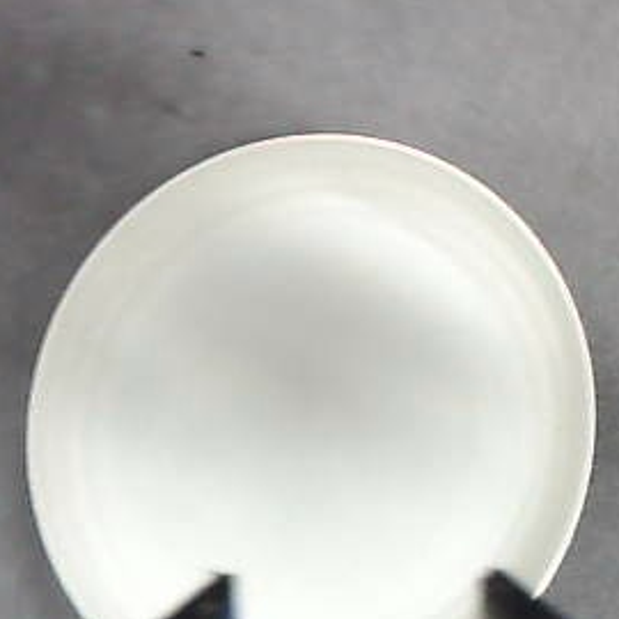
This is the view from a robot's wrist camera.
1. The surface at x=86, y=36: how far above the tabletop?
0 mm
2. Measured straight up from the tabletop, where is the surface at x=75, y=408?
20 mm
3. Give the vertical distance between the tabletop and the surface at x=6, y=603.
0 mm
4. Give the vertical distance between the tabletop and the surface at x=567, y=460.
17 mm
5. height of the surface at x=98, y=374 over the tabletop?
19 mm
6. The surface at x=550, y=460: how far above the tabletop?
16 mm
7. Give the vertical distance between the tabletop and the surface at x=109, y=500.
15 mm
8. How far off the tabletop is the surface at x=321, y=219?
16 mm
